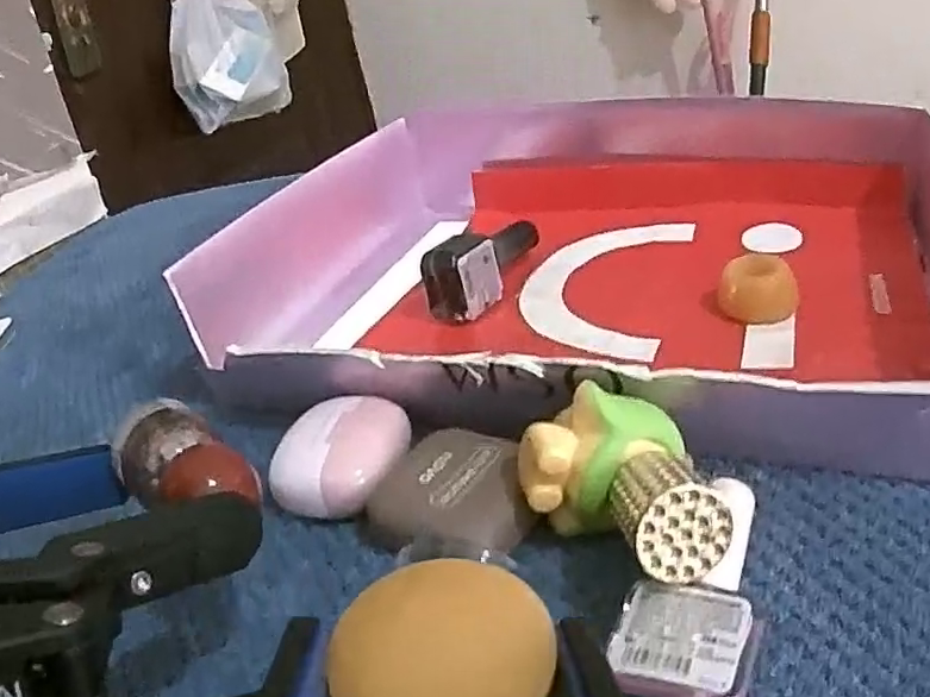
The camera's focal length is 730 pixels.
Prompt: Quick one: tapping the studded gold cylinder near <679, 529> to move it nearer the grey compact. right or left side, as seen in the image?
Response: right

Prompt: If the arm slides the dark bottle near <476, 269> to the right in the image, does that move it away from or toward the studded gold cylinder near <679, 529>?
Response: toward

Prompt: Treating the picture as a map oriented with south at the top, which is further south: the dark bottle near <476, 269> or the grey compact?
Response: the dark bottle

